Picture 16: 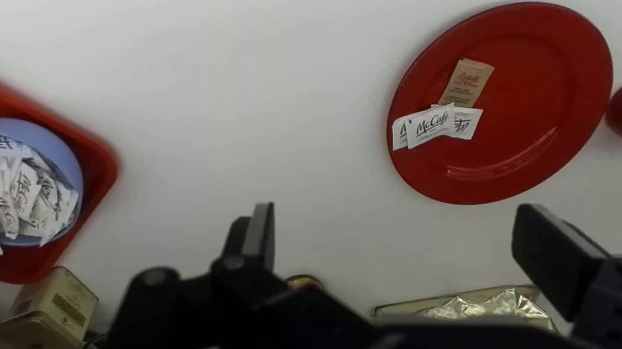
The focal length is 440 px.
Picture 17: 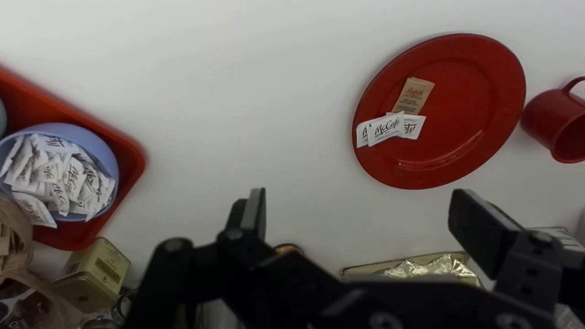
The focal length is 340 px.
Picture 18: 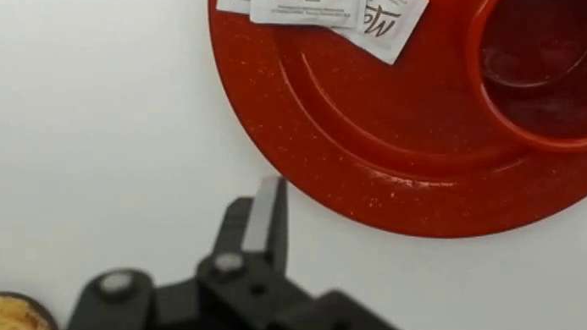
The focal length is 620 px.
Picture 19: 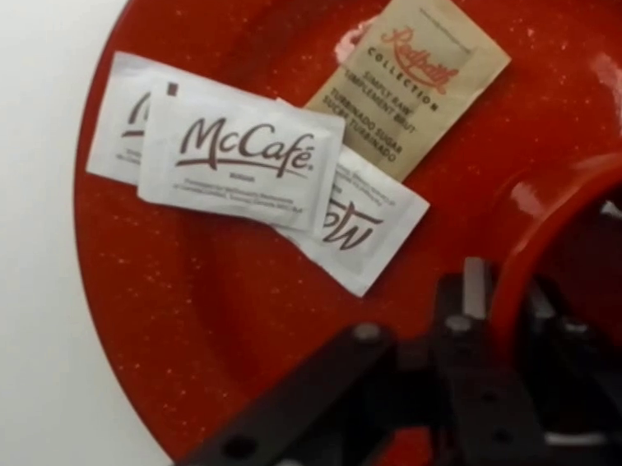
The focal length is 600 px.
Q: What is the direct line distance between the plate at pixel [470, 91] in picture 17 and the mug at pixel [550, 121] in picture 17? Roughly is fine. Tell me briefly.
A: 12cm
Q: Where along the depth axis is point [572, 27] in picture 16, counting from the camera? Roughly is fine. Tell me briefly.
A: It's 46cm away.
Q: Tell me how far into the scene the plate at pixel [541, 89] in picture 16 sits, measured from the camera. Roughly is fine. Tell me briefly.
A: I'd estimate 51cm.
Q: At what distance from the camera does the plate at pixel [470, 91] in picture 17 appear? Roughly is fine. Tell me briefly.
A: Somewhere near 50cm.
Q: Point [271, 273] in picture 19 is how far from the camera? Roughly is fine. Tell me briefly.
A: Roughly 23cm from the viewpoint.
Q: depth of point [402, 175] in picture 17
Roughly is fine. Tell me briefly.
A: The camera is 57cm from point [402, 175] in picture 17.
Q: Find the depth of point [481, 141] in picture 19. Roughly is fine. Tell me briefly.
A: I'd estimate 20cm.
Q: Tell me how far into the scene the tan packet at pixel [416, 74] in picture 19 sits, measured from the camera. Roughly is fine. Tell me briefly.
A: Approximately 20cm.
